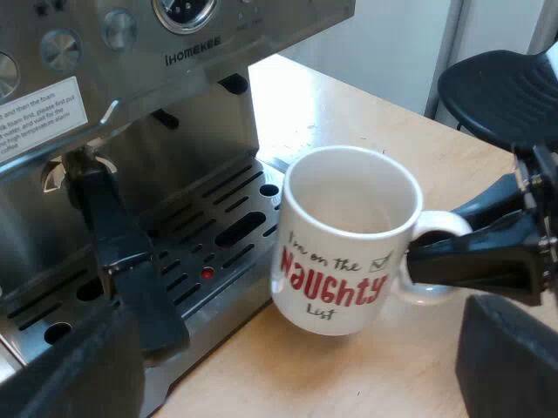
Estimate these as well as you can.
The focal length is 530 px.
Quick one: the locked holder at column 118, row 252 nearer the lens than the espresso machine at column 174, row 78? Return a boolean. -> True
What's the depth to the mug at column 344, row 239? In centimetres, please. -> 28.2 cm
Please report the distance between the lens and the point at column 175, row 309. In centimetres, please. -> 22.6 cm
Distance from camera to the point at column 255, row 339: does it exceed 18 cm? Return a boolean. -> True
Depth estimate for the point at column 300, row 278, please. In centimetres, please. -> 32.1 cm
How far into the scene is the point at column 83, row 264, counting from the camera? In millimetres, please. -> 421 mm
